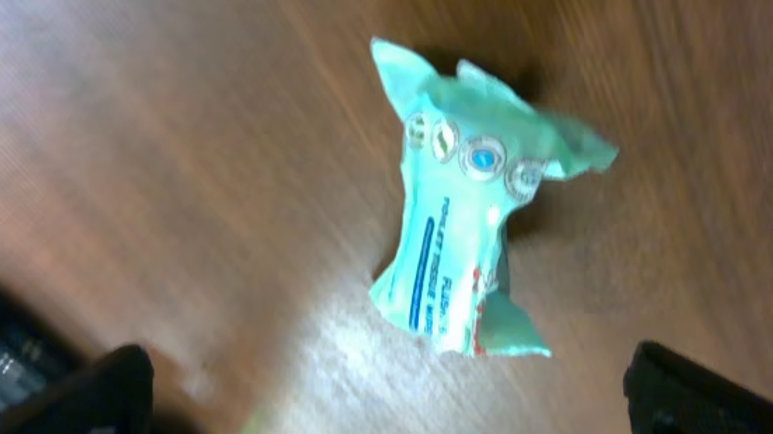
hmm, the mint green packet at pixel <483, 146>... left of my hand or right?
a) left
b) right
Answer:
b
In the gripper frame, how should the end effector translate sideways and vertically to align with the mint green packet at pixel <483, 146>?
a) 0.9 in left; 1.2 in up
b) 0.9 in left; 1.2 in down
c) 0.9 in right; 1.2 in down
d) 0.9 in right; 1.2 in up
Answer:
d
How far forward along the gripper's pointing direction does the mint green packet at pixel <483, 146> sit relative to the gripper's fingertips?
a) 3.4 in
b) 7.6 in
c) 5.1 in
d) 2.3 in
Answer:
d
